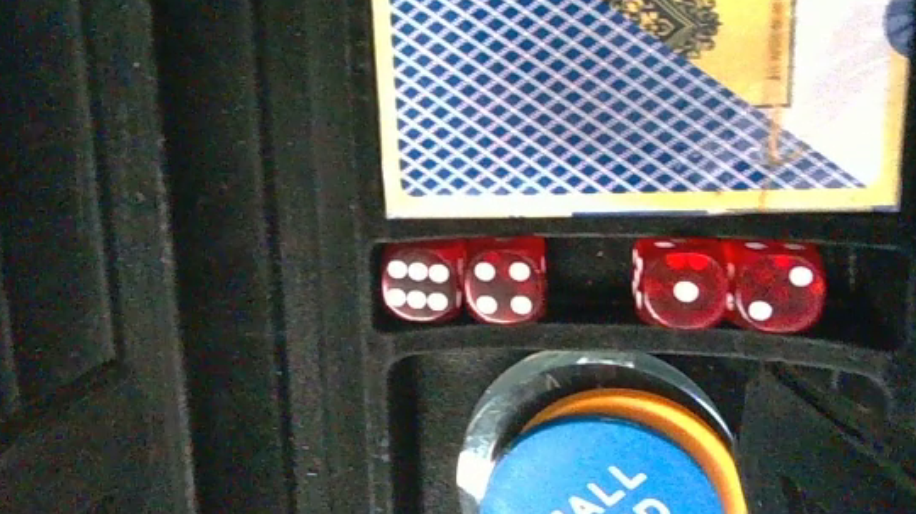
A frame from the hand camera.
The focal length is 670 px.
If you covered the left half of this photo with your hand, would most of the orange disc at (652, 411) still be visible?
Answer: yes
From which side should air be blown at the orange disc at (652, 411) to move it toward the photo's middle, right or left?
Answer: right
